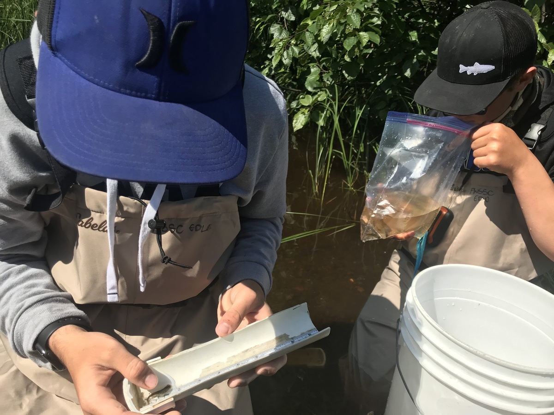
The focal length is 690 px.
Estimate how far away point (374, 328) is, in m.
1.432
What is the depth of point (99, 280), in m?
1.054
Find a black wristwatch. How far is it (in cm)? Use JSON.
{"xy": [48, 333], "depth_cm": 101.0}
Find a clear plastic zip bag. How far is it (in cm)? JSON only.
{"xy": [412, 173], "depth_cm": 132.3}
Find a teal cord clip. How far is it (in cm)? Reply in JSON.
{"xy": [420, 252], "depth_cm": 133.9}
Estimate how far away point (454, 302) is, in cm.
119.2
